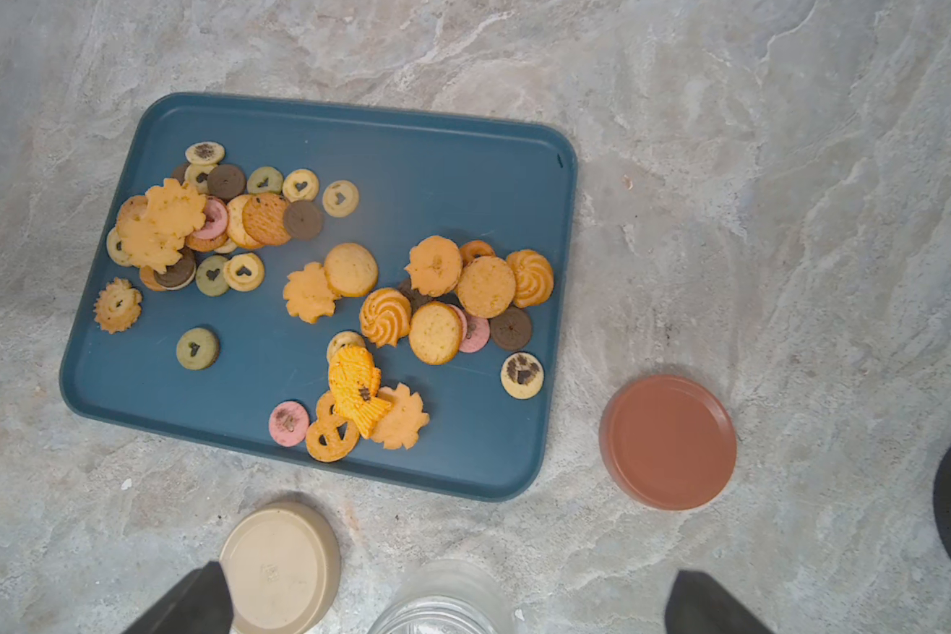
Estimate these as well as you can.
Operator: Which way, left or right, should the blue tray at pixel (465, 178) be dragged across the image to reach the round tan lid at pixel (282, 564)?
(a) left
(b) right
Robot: a
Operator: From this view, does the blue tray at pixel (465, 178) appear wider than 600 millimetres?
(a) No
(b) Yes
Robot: a
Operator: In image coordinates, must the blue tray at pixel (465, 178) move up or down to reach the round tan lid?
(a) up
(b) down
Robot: b
